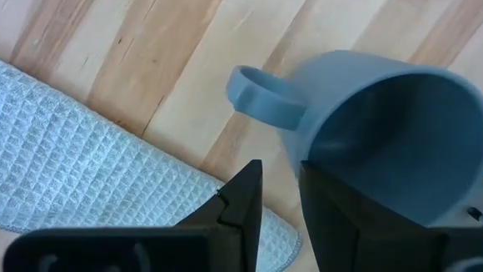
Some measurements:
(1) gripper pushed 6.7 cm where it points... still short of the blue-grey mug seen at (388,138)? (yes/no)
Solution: no
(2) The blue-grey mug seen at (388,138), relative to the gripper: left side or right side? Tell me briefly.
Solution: For alignment with the blue-grey mug seen at (388,138), the direction of travel is right.
